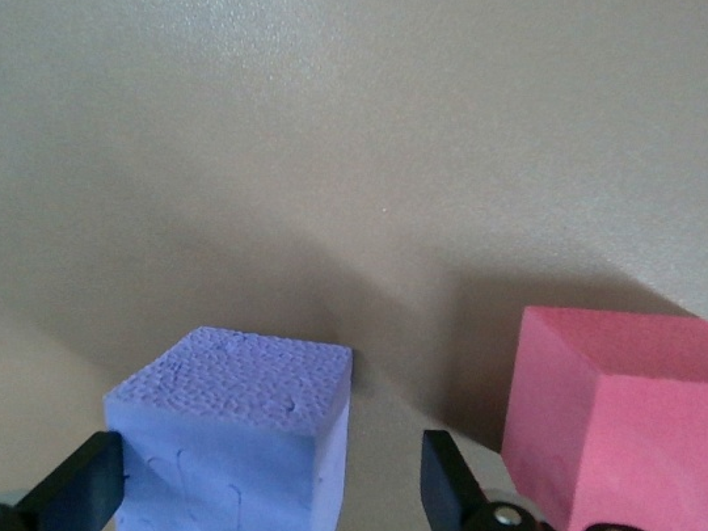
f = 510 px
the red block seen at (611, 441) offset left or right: right by 9 centimetres
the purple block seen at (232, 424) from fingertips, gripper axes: left by 1 centimetre / up by 2 centimetres / back by 3 centimetres
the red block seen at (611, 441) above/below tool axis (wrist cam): up by 2 centimetres
